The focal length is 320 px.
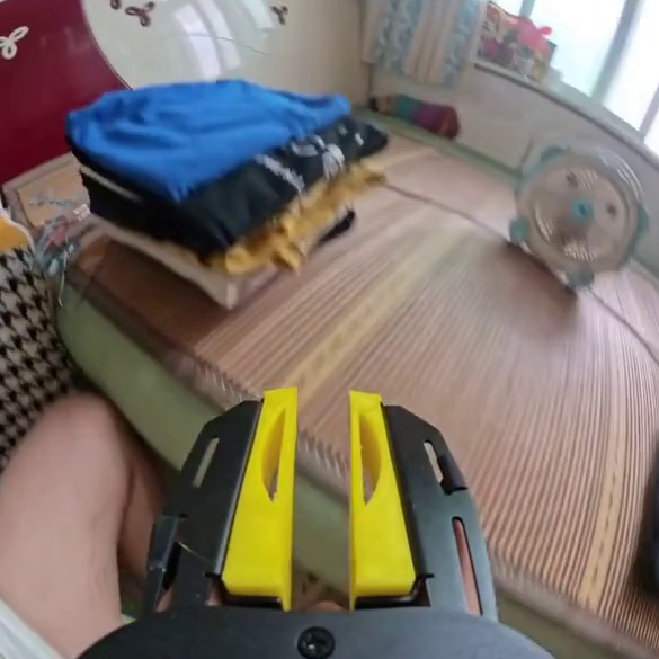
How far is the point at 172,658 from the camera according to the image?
0.094 feet

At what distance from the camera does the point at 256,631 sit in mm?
35

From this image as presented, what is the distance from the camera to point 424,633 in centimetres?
3.5

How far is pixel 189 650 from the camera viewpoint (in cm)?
3.1

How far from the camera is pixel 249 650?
0.032m
